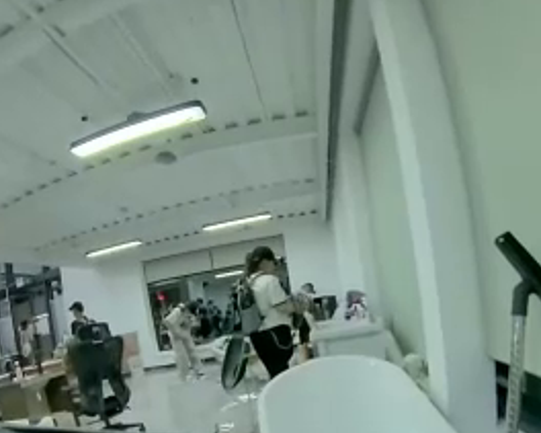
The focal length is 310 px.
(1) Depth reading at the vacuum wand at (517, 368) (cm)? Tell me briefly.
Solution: In camera coordinates, the vacuum wand at (517, 368) has a depth of 46.6 cm.
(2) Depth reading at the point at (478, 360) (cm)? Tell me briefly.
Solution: In camera coordinates, the point at (478, 360) has a depth of 82.1 cm.
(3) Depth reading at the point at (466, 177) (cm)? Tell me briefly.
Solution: In camera coordinates, the point at (466, 177) has a depth of 99.6 cm.
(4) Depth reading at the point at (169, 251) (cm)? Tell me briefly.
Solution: In camera coordinates, the point at (169, 251) has a depth of 626.0 cm.
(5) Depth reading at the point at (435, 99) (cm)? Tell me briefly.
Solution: In camera coordinates, the point at (435, 99) has a depth of 111.8 cm.
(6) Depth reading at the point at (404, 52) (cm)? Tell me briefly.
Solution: In camera coordinates, the point at (404, 52) has a depth of 120.7 cm.
